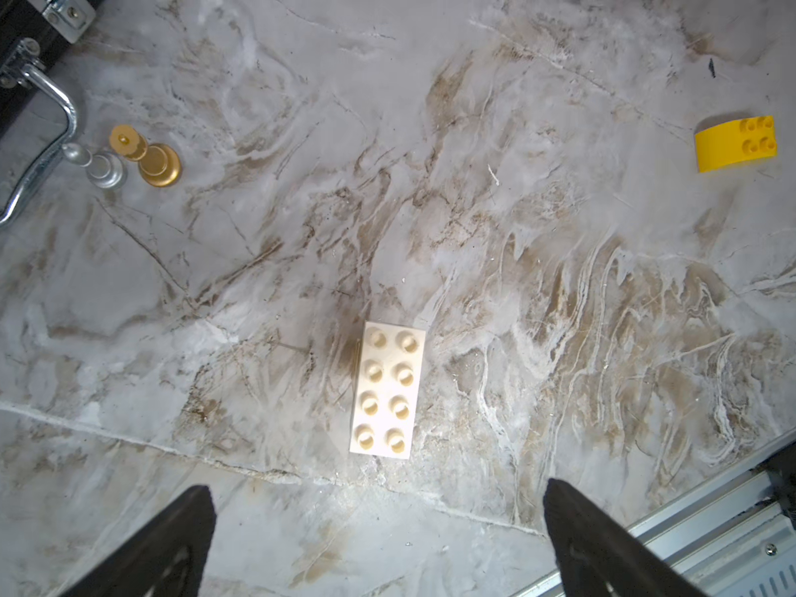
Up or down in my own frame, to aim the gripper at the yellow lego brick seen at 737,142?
up
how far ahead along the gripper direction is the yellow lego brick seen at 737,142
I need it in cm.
24
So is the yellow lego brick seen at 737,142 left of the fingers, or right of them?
right
